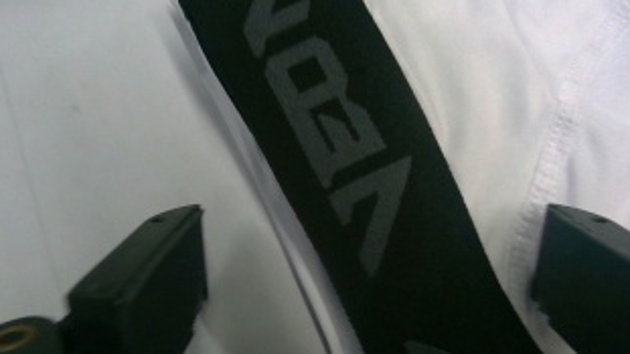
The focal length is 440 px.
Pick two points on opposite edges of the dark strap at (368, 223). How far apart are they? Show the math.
Actual size ≈ 3.2 cm
Endpoints: (318, 253), (451, 175)
Size in the image = √((451 − 318)² + (253 − 175)²) = 154 px
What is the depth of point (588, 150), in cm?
10.4
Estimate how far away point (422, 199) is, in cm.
8.8
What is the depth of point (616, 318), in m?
0.067
